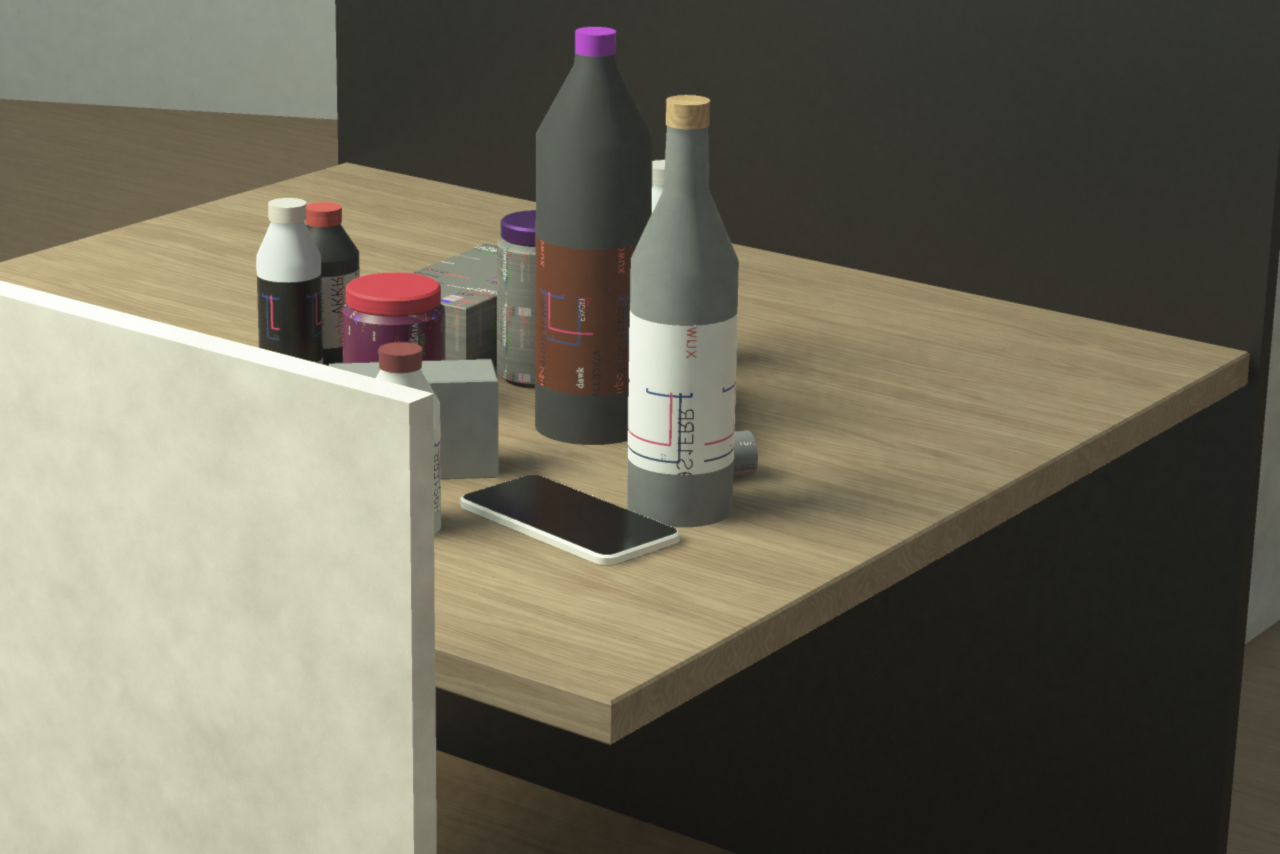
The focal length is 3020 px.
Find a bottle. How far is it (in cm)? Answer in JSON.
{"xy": [588, 245], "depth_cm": 225.6}
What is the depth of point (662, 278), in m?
2.089
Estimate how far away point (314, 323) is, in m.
2.428
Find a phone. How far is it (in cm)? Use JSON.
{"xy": [570, 520], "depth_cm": 213.3}
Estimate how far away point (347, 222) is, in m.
2.896
